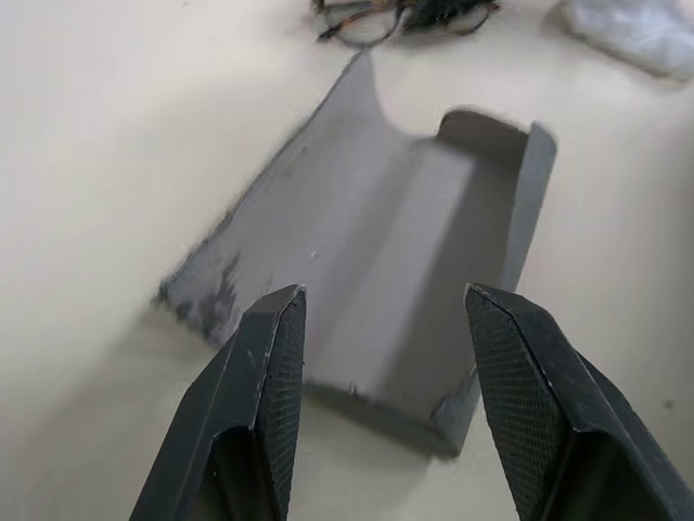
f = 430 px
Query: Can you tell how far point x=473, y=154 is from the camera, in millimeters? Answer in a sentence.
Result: The camera sees point x=473, y=154 at a depth of 217 millimeters.
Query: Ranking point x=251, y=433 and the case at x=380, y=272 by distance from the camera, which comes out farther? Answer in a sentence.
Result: Depth comparison of point x=251, y=433 and the case at x=380, y=272: the farther is the case at x=380, y=272.
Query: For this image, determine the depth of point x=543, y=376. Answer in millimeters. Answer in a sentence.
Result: Point x=543, y=376 is at a depth of 65 millimeters.
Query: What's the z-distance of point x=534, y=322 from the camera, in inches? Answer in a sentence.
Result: Point x=534, y=322 is at a depth of 3.0 inches.
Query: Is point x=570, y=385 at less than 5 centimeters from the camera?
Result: nope
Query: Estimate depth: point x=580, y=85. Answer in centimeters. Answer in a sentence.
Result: From the lens, point x=580, y=85 is about 25.5 centimeters away.
